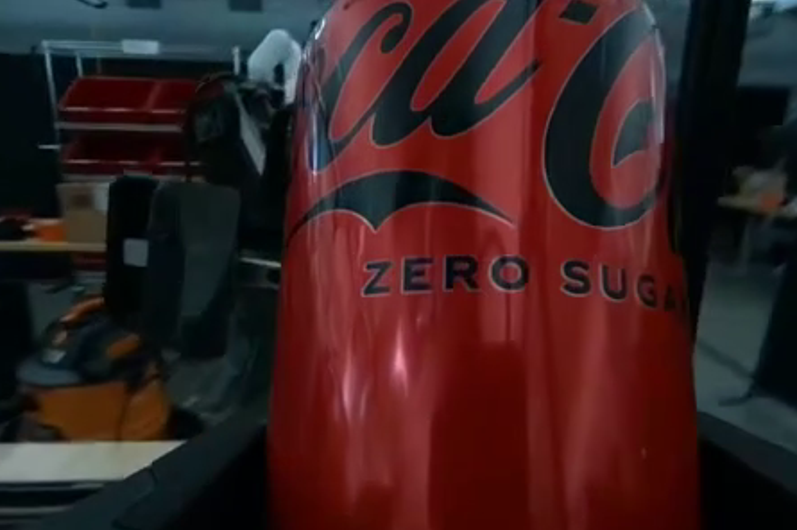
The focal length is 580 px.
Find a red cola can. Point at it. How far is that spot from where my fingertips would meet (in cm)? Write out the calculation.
Where the fingertips would meet: pixel (467, 425), depth ≈ 11.0 cm
Red cola can: pixel (484, 416), depth ≈ 6.8 cm
Ahead = object depth - fingertip depth = 6.8 - 11.0 = -4.2 cm
Right of the fingertips ≈ -0.2 cm
Down from the fingertips ≈ -0.8 cm
Distance = √(ahead² + right² + down²) = √((-4.2)² + (-0.2)² + (-0.8)²) = 4.3 cm
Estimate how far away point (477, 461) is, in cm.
6.7
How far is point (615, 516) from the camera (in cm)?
6.8
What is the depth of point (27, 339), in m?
2.584
